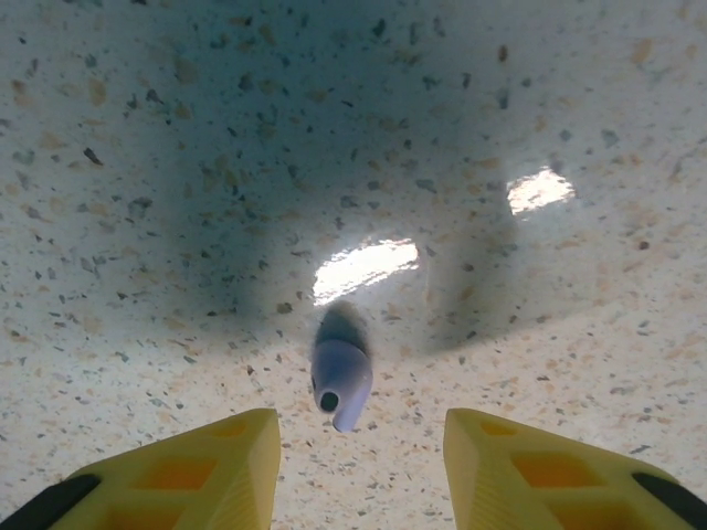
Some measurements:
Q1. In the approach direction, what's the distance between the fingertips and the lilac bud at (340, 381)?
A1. That'd be 0.7 centimeters.

